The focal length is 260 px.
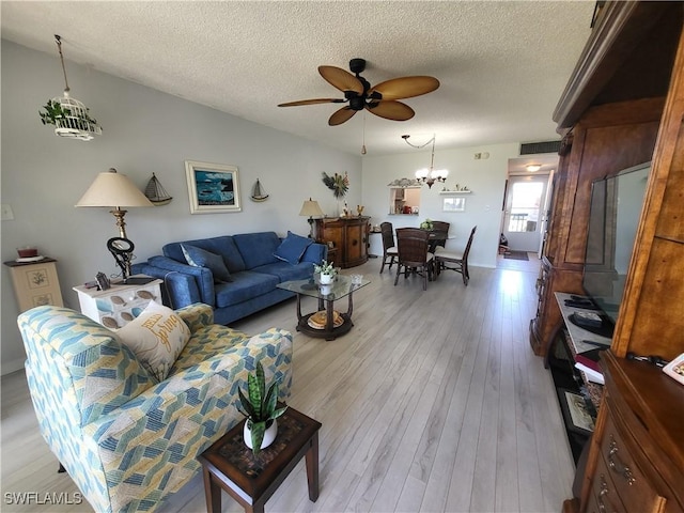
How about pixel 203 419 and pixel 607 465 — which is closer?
pixel 607 465

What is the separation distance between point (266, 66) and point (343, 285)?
2134 mm

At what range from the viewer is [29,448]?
1.47 m

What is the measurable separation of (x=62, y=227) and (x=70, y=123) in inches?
34.9

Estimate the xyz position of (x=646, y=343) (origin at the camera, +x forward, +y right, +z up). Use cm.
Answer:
(89, 103, -30)

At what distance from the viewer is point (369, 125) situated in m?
3.88

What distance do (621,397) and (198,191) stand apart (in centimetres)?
379

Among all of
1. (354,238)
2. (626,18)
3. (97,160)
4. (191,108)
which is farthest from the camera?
(354,238)

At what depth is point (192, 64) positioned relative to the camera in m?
2.22

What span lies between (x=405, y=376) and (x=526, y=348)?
4.22 feet

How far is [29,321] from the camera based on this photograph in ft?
3.62

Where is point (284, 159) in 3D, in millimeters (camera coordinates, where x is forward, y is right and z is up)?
(4430, -968, 1637)

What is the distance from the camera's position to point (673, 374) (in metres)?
0.80

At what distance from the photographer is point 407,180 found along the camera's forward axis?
20.2 ft

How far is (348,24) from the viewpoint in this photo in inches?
66.6

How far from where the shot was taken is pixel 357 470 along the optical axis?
1.34 meters

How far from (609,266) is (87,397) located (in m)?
2.53

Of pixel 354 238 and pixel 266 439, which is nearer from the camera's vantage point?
pixel 266 439

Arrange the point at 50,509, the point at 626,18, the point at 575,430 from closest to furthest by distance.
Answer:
the point at 626,18 < the point at 50,509 < the point at 575,430

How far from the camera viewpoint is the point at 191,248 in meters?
2.80

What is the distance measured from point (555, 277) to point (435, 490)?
5.82 ft

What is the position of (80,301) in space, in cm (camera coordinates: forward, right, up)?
(227, -226, -39)
